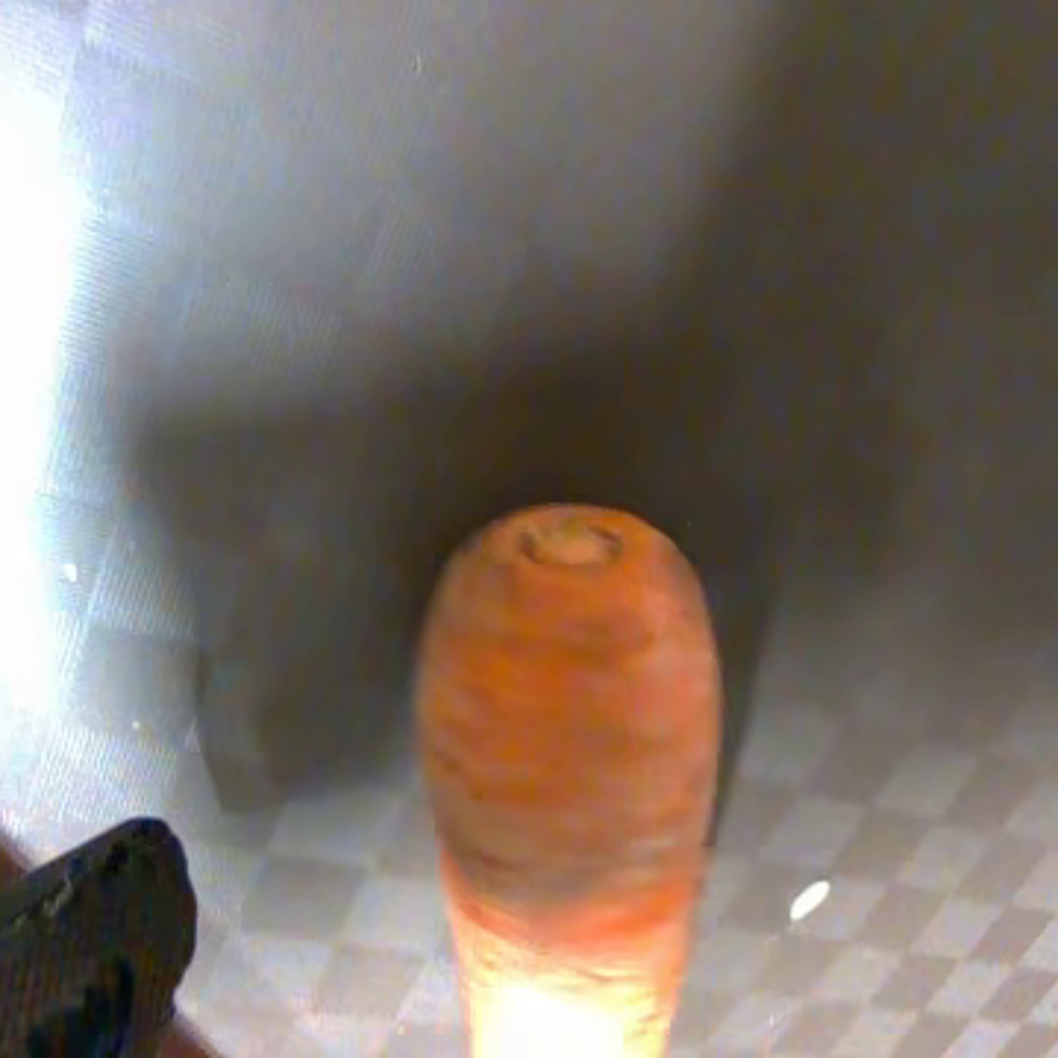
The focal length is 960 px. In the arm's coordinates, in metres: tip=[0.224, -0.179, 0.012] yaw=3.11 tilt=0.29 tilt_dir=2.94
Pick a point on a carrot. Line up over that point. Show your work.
Carrot: pixel (568, 689)
Spot straight below the gripper: (618, 865)
Gap right in the picture: about -0.004 m
Gap up in the picture: about 0.020 m
Picture right, in the arm's axes = (cos(yaw), sin(yaw)) = (cos(3.11), sin(3.11)) = (-1.000, 0.032)
Picture up, in the arm's axes = (-sin(yaw), cos(yaw)) = (-0.032, -1.000)
Move = gap right * picture right + gap up * picture up = -0.004 * (-1.000, 0.032) + 0.020 * (-0.032, -1.000) = (0.003, -0.020) m
Goal = tip + move = (0.224, -0.179) + (0.003, -0.020) = (0.227, -0.199) m
Distance to move = sqrt(0.003^2 + (-0.020)^2) = 0.02022 m
Lined up to begin with (within 0.02 m)? 0.02022 >= 0.02, so no
